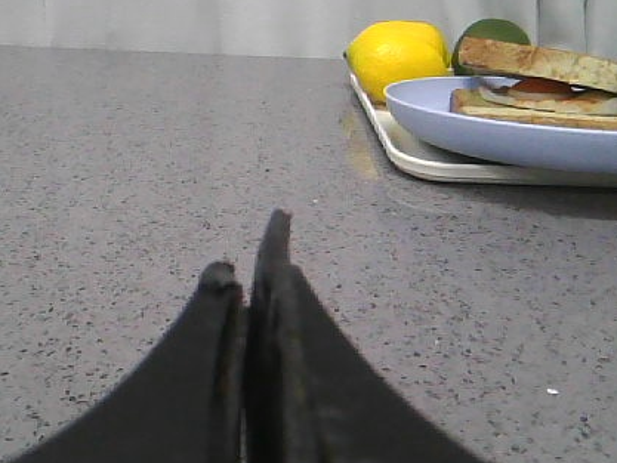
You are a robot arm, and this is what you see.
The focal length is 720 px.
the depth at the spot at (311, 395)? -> 8cm
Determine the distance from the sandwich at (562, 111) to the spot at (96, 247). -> 30cm
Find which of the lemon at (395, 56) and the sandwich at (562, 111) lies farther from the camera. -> the lemon
